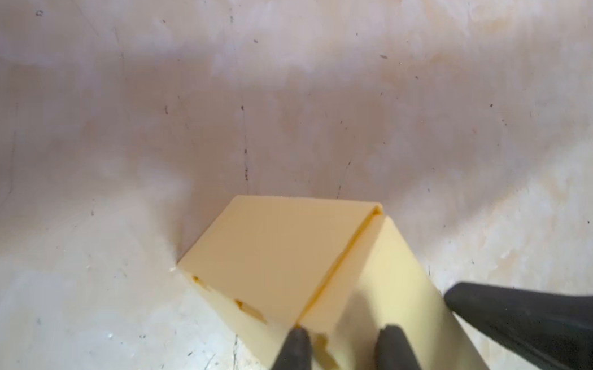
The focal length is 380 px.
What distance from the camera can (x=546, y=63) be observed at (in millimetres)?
363

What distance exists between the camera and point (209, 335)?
19.4cm

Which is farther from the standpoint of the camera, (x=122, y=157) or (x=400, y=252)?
(x=122, y=157)

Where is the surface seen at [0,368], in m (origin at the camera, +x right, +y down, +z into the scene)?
(-0.102, 0.058, 0.157)

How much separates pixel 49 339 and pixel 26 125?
0.075m

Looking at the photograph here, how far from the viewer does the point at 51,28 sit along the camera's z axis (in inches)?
6.20

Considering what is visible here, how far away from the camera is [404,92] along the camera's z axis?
0.257 meters

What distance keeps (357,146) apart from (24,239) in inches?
6.45

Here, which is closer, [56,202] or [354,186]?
[56,202]

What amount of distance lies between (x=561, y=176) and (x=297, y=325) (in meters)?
0.397

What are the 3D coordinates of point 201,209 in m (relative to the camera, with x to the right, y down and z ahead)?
(-0.043, 0.009, 0.189)

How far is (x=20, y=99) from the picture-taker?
0.506ft

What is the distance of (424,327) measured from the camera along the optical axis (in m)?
0.112

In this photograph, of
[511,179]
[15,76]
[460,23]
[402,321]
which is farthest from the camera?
[511,179]

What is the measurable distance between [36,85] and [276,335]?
127 millimetres

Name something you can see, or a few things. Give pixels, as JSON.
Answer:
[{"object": "box", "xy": [292, 255]}]

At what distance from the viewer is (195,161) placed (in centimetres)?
18.7

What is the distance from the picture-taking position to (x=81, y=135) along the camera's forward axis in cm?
16.5
